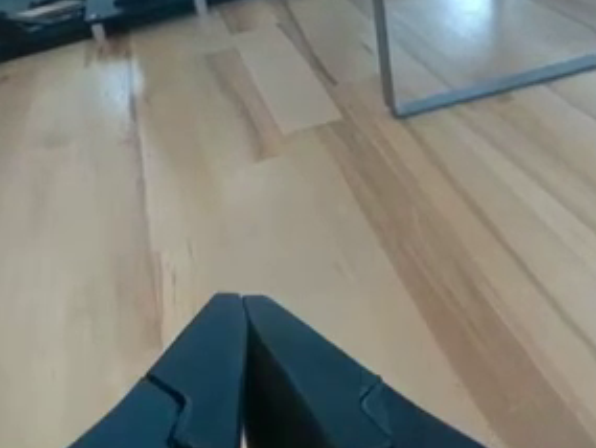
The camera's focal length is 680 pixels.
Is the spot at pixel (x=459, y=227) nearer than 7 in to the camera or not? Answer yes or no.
no
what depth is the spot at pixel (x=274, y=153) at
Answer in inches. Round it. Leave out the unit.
17
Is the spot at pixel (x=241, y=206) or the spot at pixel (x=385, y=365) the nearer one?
spot at pixel (x=385, y=365)
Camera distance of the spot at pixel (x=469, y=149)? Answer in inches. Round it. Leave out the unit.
16
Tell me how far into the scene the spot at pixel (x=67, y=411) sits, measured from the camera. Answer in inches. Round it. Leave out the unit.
11
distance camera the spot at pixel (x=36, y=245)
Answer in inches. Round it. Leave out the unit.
15
